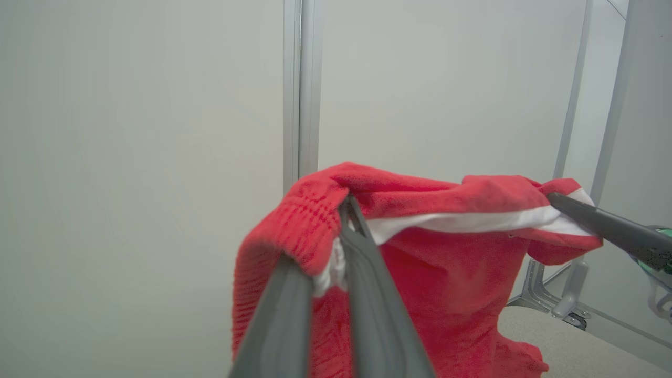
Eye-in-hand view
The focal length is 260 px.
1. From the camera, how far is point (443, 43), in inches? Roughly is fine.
roughly 22 inches
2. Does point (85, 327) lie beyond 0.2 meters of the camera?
yep
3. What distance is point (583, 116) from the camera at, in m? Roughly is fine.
roughly 0.91 meters
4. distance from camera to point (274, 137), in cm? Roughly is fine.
roughly 43 centimeters
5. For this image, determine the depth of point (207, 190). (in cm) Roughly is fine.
roughly 40 centimeters
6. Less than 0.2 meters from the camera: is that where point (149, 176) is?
nope
